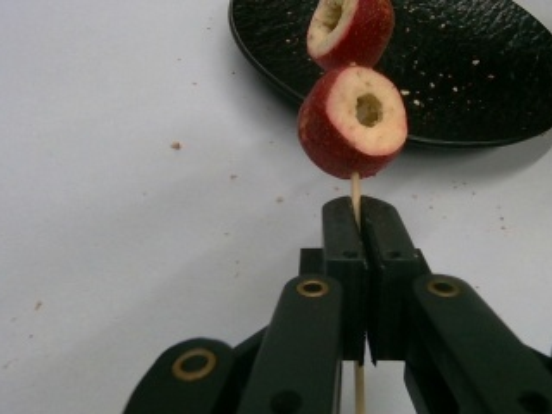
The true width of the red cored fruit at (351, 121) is 3 cm.
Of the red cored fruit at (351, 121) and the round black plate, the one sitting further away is the round black plate.
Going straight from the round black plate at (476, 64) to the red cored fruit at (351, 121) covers 19 cm.
